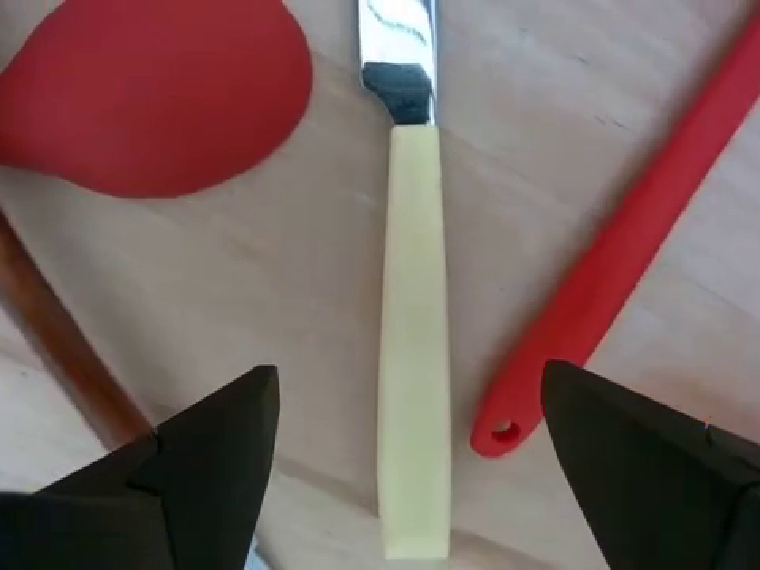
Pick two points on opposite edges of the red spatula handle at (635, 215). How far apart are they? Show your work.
Physical span ≈ 1.3 cm
Opposite edges: (617, 202), (665, 236)
Span in pixels = √((665 - 617)² + (236 - 202)²) = 59 px
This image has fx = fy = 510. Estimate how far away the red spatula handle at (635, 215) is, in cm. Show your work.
Depth = focal length · physical span / span in pixels = 510 · 1.3 / 59 = 11.2 cm
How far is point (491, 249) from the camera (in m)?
0.124
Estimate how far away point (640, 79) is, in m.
0.113
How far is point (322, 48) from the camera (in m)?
0.109
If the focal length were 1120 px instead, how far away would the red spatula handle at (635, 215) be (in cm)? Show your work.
Depth = focal length · physical span / span in pixels = 1120 · 1.3 / 59 = 24.7 cm
